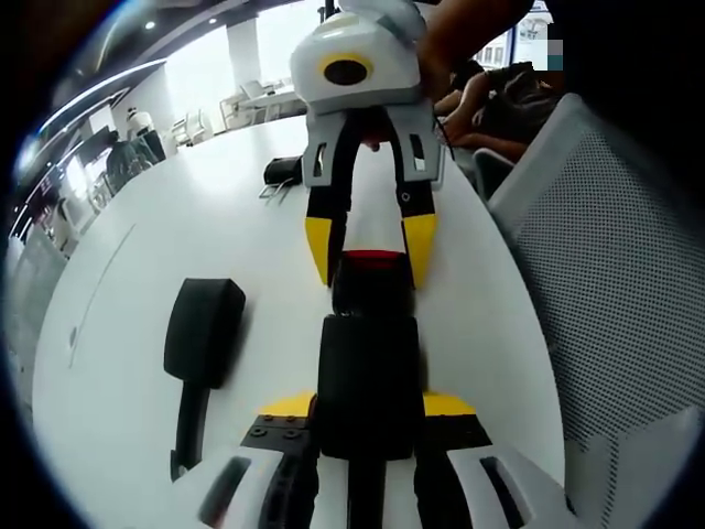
Could you work out the distance between pixel (202,297) and pixel (430,207) in meters? Digits only.
Answer: 0.160
Compare pixel (245,384) with pixel (219,116): which one is closer to the camera?
Answer: pixel (245,384)
Depth ordering question: pixel (170,238) in front of pixel (513,439) relative to the camera?
Answer: no
What distance separates pixel (524,183) from the camera in meters? Digits only.
Answer: 0.190
How long would a straight line from pixel (524,183) to pixel (219,116) be in meters? Digits only.
Answer: 4.979
